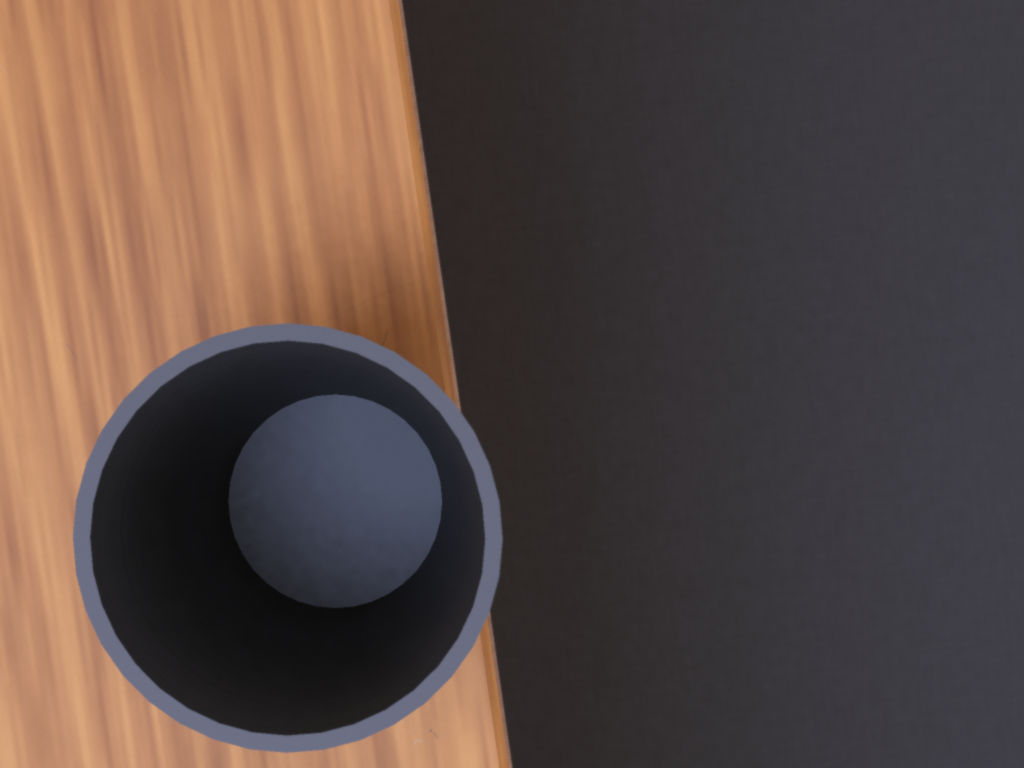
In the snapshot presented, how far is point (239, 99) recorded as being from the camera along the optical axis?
533 millimetres

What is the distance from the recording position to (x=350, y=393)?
523 mm

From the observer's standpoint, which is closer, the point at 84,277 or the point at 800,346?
the point at 84,277

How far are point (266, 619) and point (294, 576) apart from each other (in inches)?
1.06

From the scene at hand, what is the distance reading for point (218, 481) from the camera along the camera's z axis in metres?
0.518

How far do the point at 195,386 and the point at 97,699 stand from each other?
118 millimetres

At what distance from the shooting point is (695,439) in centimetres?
124.0

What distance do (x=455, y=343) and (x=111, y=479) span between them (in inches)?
31.88

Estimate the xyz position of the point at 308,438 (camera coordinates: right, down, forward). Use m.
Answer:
(-0.044, 0.012, 0.530)

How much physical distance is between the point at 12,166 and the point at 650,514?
73.9 cm

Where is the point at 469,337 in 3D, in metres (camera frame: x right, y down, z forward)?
(-0.022, -0.024, 1.240)

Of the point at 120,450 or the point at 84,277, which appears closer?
the point at 120,450

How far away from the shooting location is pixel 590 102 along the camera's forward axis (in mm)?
1238

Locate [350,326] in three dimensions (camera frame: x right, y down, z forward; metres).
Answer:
(-0.035, -0.013, 0.533)

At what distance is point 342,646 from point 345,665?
0.018 m

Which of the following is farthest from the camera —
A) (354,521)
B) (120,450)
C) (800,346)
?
(800,346)

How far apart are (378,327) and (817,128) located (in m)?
0.737

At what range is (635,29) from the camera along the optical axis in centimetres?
123.8

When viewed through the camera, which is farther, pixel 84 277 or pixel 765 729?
pixel 765 729

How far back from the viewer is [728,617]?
124.1 cm

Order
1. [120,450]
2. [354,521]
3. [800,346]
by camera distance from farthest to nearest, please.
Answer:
[800,346], [354,521], [120,450]

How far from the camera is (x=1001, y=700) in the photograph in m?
1.241

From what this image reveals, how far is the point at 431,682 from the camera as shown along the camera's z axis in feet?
1.394
